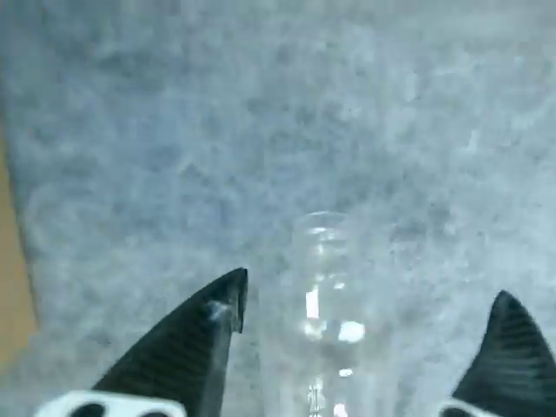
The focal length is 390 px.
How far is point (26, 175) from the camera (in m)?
0.120
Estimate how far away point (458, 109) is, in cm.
11.5
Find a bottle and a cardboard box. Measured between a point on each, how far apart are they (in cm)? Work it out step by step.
Bottle: pixel (327, 343), depth ≈ 14.4 cm
Cardboard box: pixel (18, 323), depth ≈ 12.7 cm
Gap in the image plane ≈ 10.2 cm
Depth gap = 14.4 − 12.7 = 1.7 cm
Straight-line distance = √(gap in the image plane² + depth gap²) = √(10.2² + 1.7²) = 10.3 cm
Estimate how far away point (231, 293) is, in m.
0.107
